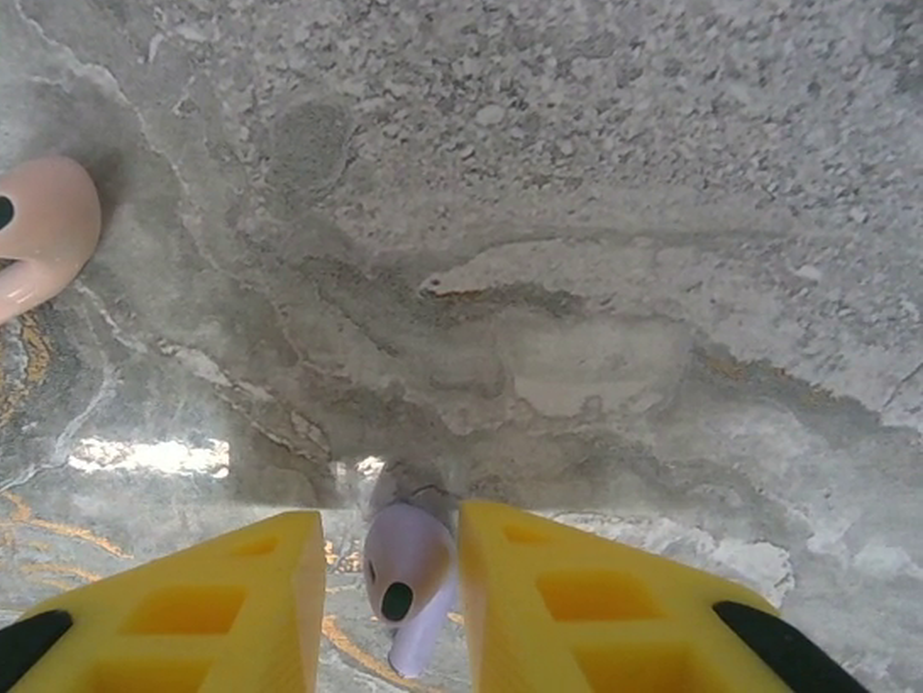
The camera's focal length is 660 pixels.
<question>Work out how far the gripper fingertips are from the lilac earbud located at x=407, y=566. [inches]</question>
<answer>0.2 inches</answer>
